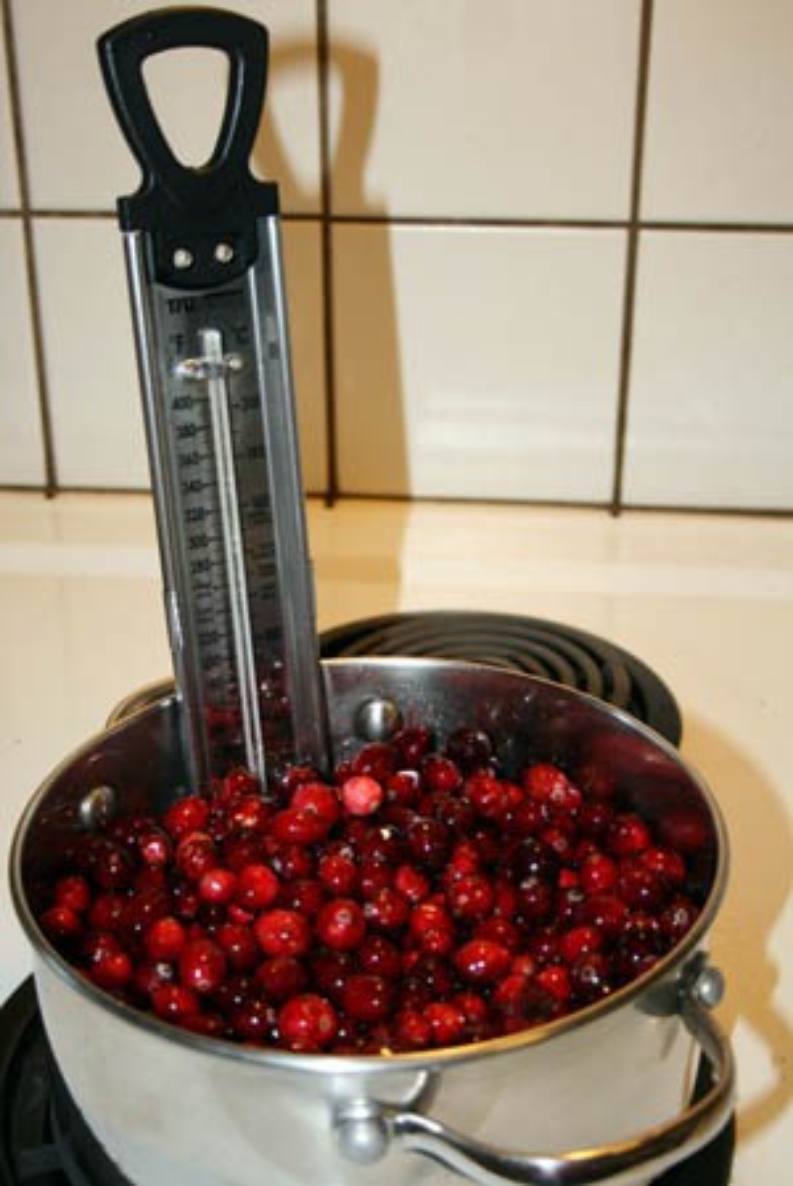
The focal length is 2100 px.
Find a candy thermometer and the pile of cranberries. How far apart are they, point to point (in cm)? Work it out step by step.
Candy thermometer: pixel (220, 410), depth: about 63.9 cm
Pile of cranberries: pixel (374, 902), depth: about 63.5 cm
Gap across the image: about 15.6 cm
Depth gap = 63.9 - 63.5 = 0.4 cm
Distance = sqrt(gap across the image^2 + depth gap^2) = sqrt(15.6^2 + 0.4^2) = 15.6 cm
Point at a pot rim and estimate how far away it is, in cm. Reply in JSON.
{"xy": [384, 1063], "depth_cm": 49.8}
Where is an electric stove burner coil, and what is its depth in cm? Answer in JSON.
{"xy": [516, 656], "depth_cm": 83.4}
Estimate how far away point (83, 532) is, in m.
1.026
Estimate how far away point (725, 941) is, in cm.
70.3
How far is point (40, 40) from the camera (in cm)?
96.3
